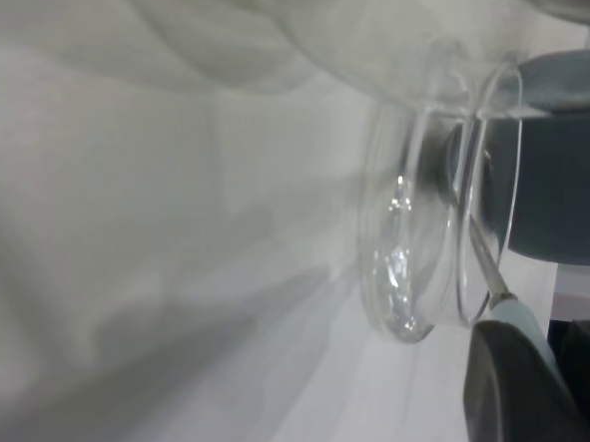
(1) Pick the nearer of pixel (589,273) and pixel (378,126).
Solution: pixel (378,126)
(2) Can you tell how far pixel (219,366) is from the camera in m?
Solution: 0.118
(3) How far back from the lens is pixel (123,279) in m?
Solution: 0.092
